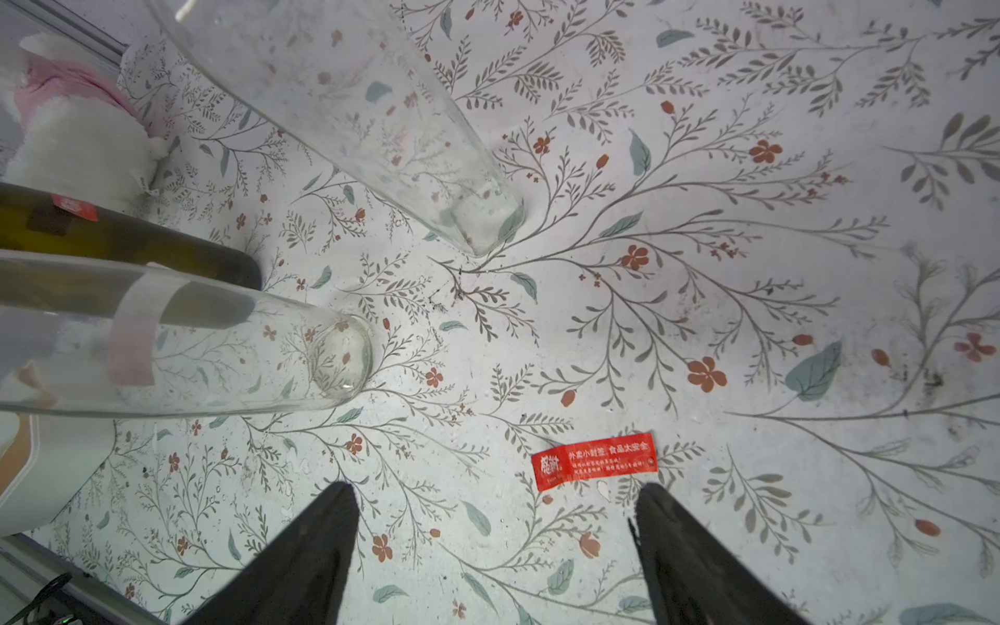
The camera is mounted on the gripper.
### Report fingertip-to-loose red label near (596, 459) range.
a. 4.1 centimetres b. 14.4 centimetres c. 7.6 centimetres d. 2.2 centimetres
b. 14.4 centimetres

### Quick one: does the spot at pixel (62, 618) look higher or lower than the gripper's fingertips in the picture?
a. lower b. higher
a. lower

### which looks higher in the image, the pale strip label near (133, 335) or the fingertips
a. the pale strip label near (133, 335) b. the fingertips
a. the pale strip label near (133, 335)

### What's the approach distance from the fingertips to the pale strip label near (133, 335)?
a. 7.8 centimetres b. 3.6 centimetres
a. 7.8 centimetres

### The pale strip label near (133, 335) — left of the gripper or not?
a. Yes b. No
a. Yes

